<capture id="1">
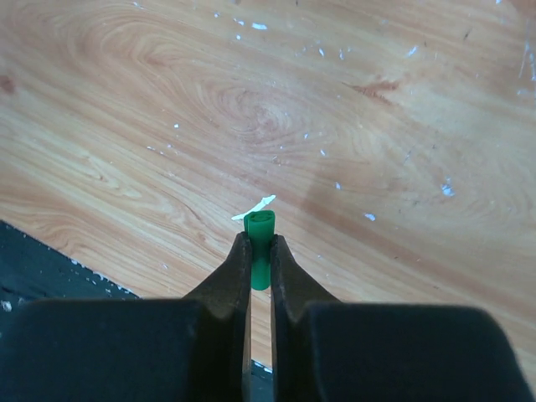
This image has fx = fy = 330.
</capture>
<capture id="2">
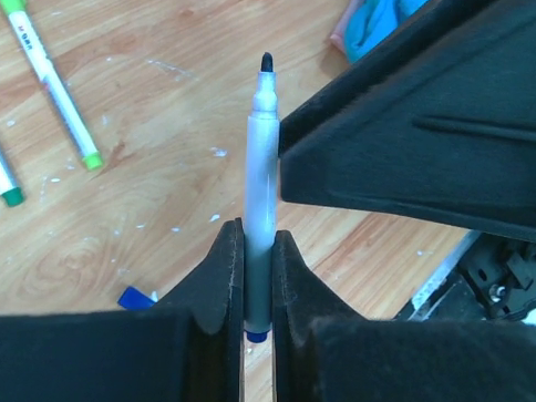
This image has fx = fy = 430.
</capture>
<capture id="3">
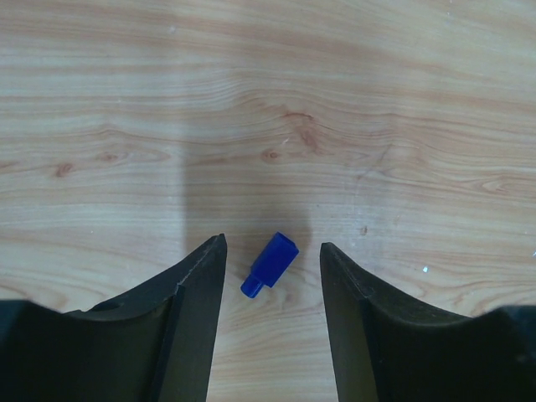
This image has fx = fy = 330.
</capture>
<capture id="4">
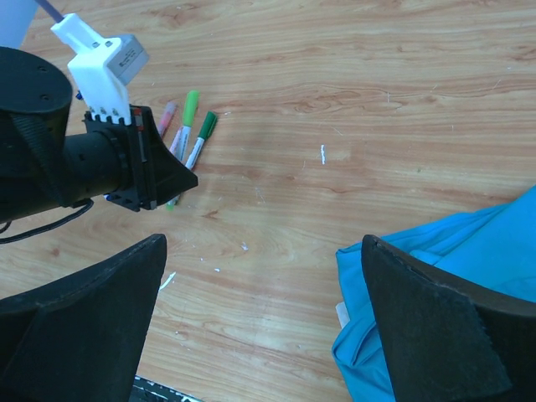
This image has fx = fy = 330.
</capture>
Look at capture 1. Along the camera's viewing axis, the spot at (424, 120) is 17 centimetres out.
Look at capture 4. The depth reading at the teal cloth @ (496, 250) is 26 centimetres.
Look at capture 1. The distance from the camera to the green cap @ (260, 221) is 13 centimetres.
